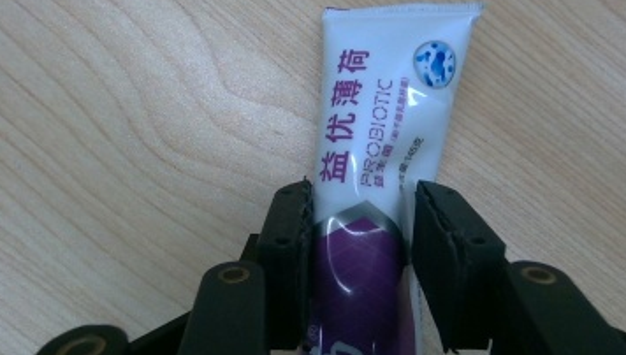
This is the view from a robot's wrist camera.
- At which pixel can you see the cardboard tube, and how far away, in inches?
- I can't find the cardboard tube in this picture.
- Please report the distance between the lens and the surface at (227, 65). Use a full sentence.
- Seen from the camera, the surface at (227, 65) lies at a depth of 4.7 inches.
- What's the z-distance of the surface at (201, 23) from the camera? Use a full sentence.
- The estimated depth of the surface at (201, 23) from the camera is 4.8 inches.
